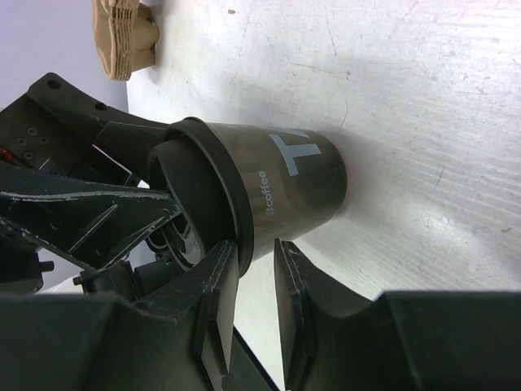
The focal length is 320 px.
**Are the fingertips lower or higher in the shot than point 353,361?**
In the shot, the fingertips appear higher than point 353,361.

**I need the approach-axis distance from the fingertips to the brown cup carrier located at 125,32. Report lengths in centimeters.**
Depth-wise, along the approach, the brown cup carrier located at 125,32 lies in front of the fingers by 32 centimeters.

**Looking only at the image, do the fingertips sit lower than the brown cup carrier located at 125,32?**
Yes.

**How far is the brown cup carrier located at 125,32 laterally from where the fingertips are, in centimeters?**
The lateral move that lines the hand up with the brown cup carrier located at 125,32 is 16 centimeters left.

